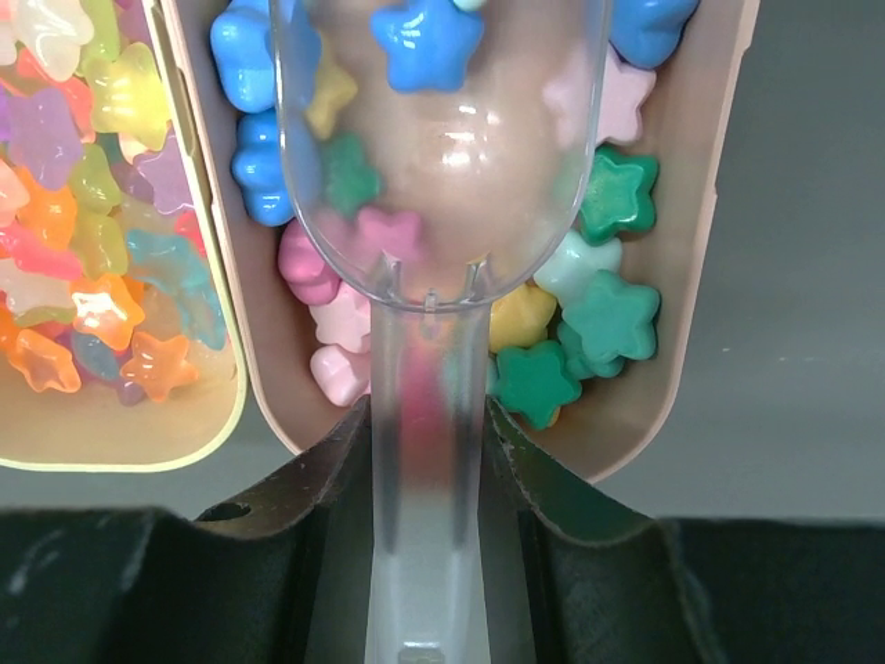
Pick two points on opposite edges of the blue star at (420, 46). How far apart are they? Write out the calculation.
Physical size ≈ 1.6 cm
Edges: (380, 46), (476, 46)
Apparent size = 476 - 380 = 96 px
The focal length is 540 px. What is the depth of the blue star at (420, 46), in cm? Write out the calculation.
Distance from the camera = focal length * physical size / apparent size = 540 * 1.6 / 96 = 9.0 cm
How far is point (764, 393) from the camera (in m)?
0.176
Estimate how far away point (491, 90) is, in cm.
9.7
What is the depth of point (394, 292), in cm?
10.9
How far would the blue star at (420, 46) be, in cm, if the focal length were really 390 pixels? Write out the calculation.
Distance from the camera = focal length * physical size / apparent size = 390 * 1.6 / 96 = 6.5 cm
